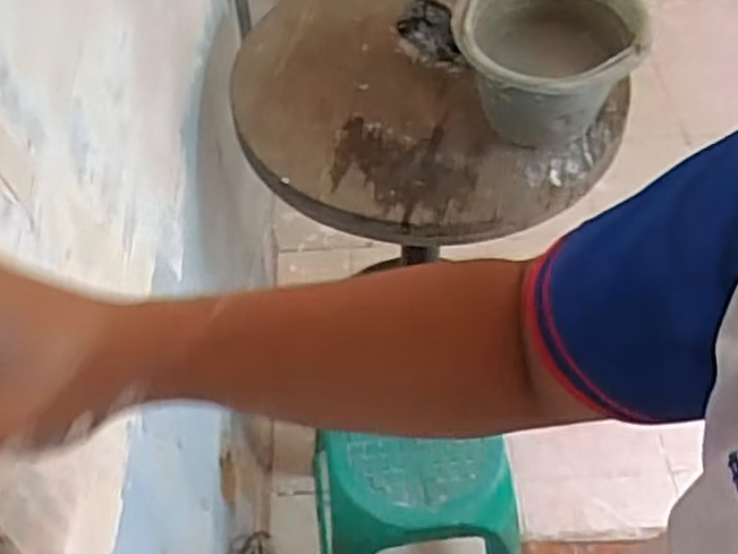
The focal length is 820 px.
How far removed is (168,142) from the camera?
1081mm

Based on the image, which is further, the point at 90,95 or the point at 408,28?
the point at 408,28

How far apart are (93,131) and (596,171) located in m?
0.675

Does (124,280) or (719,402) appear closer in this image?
(719,402)

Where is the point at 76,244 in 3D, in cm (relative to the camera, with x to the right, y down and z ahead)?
(-24.6, -2.8, 69.3)

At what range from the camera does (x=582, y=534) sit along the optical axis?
5.315 feet

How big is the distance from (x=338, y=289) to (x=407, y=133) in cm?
78.8

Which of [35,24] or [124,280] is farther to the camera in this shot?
[124,280]

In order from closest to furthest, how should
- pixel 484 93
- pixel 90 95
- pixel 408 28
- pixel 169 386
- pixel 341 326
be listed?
pixel 169 386
pixel 341 326
pixel 90 95
pixel 484 93
pixel 408 28

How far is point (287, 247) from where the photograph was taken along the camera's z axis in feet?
6.746

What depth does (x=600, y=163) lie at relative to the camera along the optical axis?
1.131m

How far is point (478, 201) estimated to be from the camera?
3.497 feet

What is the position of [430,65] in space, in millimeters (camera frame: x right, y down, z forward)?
(98, -339, 1293)

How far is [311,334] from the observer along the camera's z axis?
1.349ft

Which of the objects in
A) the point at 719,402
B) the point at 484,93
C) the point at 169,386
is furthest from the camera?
the point at 484,93

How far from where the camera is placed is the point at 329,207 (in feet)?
3.662

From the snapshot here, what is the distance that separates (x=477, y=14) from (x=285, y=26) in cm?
34.6

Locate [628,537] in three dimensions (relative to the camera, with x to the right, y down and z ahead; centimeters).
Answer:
(50.6, 50.5, 162.6)

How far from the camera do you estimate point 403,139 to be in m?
1.176

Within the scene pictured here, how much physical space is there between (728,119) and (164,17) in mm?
1914

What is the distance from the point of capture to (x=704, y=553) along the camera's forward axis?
296mm

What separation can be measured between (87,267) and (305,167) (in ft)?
1.597

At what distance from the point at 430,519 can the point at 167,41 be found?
0.747 metres
